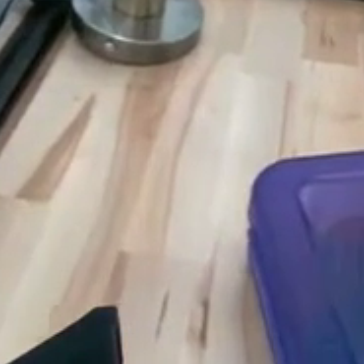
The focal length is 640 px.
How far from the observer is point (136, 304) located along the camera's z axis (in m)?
0.314

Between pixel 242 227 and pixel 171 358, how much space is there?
0.094m

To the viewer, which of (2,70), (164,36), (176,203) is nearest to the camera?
(176,203)

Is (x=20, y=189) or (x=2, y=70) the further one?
(x=2, y=70)

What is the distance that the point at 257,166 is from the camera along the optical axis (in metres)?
0.394

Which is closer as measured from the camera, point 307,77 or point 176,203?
point 176,203

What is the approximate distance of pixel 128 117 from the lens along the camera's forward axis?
42.4 cm

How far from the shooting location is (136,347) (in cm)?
29.6

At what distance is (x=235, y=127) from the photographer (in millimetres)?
423

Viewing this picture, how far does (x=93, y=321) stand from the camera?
0.321 feet

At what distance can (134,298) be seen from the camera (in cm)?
31.7

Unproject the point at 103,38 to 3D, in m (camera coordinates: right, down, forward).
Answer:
(-0.055, -0.100, 0.459)

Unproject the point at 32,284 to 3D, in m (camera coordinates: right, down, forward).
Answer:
(-0.075, 0.052, 0.321)

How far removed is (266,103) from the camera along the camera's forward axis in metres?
0.443

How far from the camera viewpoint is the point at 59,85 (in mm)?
444

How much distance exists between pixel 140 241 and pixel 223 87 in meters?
0.155

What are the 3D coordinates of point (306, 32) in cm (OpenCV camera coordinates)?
(10.0, -11.9, 51.5)

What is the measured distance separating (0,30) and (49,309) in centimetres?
24.2

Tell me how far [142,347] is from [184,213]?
0.299 ft

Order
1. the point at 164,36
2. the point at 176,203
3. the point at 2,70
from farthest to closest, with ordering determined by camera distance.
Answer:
the point at 164,36 → the point at 2,70 → the point at 176,203

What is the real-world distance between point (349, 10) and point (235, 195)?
25.7 centimetres

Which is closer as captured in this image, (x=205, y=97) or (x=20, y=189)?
(x=20, y=189)

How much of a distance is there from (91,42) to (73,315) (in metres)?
0.229
